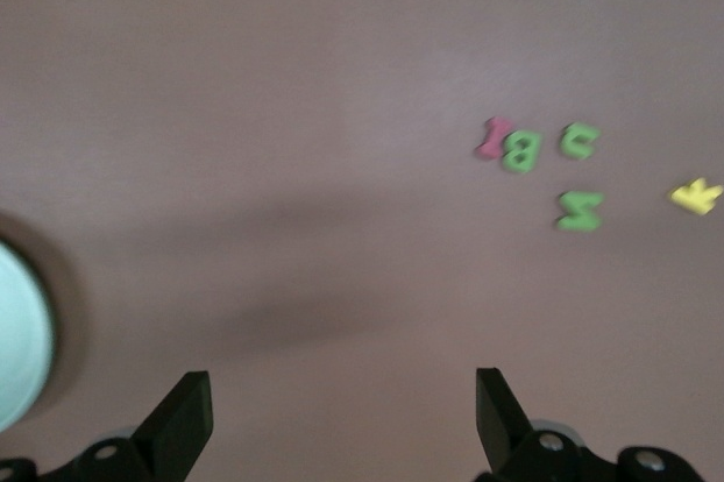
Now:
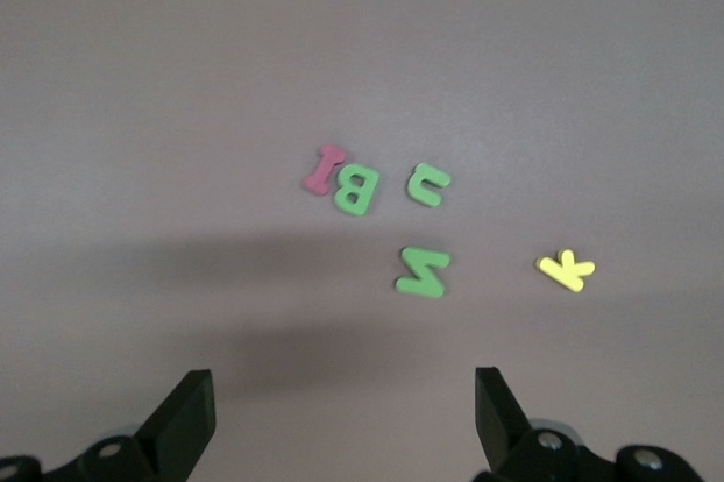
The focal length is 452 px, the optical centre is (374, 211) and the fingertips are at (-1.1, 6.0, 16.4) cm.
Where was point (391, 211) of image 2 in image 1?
[551, 164]
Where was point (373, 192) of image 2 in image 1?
[535, 151]
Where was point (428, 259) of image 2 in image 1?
[584, 200]
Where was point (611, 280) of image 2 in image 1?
out of view
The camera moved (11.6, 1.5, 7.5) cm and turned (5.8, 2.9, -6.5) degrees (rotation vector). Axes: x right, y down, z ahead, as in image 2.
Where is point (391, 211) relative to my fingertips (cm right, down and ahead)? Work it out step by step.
Same point in image 1: (551, 164)
Lens distortion: small
With the camera's turn undone = (551, 164) rotated by (-5.8, -2.9, 6.5) degrees = (526, 229)
Shift in x = 526 - 391 = 135 px
Pixels from centre = 526 - 374 = 152 px
Depth = (focal length × move right - pixels from centre × move ahead) / shift = (452 × 11.6 - 152 × 7.5) / 135 = (5243.2 - 1140) / 135 = 4103.2 / 135 = 30.4 cm
Right of the camera = (x - centre x) × depth / focal length = (391 - 374) × 30.4 / 452 = 1.1 cm
Down from the camera = (y - centre y) × depth / focal length = (211 - 211) × 30.4 / 452 = 0.0 cm
Offset = (right, down, depth) - fingertips = (1.1, 0.0, 30.4) - (-1.1, 6.0, 16.4) = (2.2, -6.0, 14.0) cm
Is that point where the fingertips would close? no
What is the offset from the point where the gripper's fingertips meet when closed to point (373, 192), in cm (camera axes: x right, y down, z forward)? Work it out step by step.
Same point in image 1: (535, 151)
Lens distortion: small
With the camera's turn undone = (535, 151) rotated by (-5.8, -2.9, 6.5) degrees = (512, 214)
Shift in x = 512 - 373 = 139 px
Pixels from centre = 512 - 374 = 138 px
Depth = (focal length × move right - pixels from centre × move ahead) / shift = (452 × 11.6 - 138 × 7.5) / 139 = (5243.2 - 1035) / 139 = 4208.2 / 139 = 30.3 cm
Right of the camera = (x - centre x) × depth / focal length = (373 - 374) × 30.3 / 452 = -0.1 cm
Down from the camera = (y - centre y) × depth / focal length = (192 - 211) × 30.3 / 452 = -1.3 cm
Offset = (right, down, depth) - fingertips = (-0.1, -1.3, 30.3) - (-1.1, 6.0, 16.4) = (1.0, -7.3, 13.9) cm
Is that point where the fingertips would close? no
